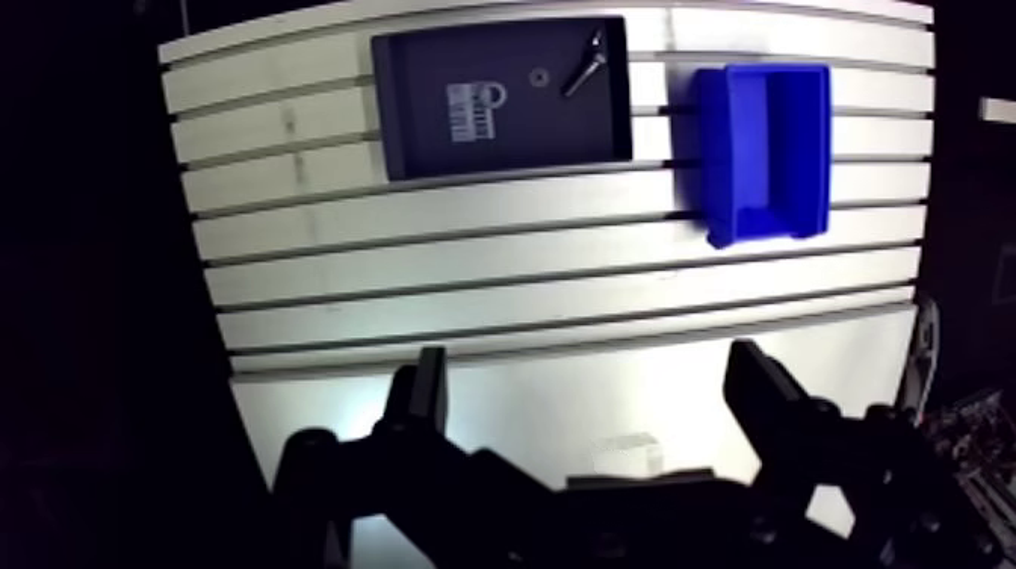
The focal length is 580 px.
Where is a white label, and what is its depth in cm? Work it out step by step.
Pixel: (473, 111)
Edges: (475, 82), (481, 140)
Apparent span = √((481 - 475)² + (140 - 82)²) = 58 px
Physical span ≈ 5.0 cm
Depth = focal length × physical span / apparent span = 580 × 5.0 / 58 = 50.0 cm
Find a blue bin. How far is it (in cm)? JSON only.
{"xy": [764, 127], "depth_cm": 49.2}
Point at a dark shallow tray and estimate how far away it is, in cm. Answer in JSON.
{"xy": [431, 70], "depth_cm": 46.6}
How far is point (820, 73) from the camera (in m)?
0.406
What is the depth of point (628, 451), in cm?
61.6
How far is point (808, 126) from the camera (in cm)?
44.5
